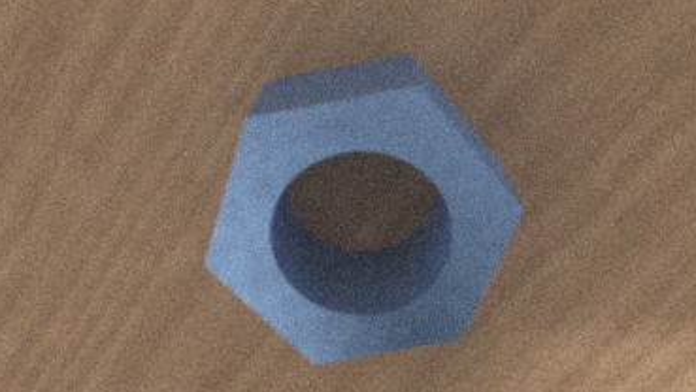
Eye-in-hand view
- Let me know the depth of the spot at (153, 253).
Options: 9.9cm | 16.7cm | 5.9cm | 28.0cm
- 9.9cm
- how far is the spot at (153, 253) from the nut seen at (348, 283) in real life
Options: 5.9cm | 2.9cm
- 2.9cm
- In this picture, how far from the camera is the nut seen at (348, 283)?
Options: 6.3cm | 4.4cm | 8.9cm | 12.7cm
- 8.9cm
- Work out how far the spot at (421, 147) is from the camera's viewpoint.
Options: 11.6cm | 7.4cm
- 7.4cm
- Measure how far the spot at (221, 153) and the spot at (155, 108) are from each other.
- 1.0cm.
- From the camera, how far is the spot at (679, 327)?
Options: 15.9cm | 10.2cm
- 10.2cm
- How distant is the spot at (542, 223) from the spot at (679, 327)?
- 2.9cm.
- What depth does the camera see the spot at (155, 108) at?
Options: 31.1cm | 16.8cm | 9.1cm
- 9.1cm
